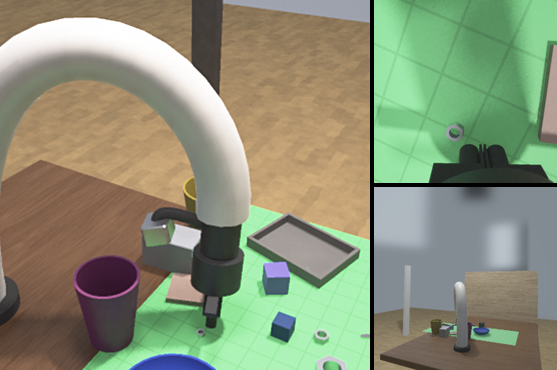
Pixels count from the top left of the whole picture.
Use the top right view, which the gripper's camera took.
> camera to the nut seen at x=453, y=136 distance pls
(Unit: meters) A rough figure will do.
The nut seen at x=453, y=136 sits about 0.13 m away.
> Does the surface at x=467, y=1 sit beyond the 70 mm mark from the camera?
yes
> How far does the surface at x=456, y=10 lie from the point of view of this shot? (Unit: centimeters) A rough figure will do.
Roughly 11 cm.
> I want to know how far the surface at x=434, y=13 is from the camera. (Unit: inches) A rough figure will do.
Roughly 5 in from the viewpoint.
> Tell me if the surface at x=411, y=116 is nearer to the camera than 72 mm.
no
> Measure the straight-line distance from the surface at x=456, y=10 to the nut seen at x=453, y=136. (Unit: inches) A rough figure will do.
Approximately 3 in.
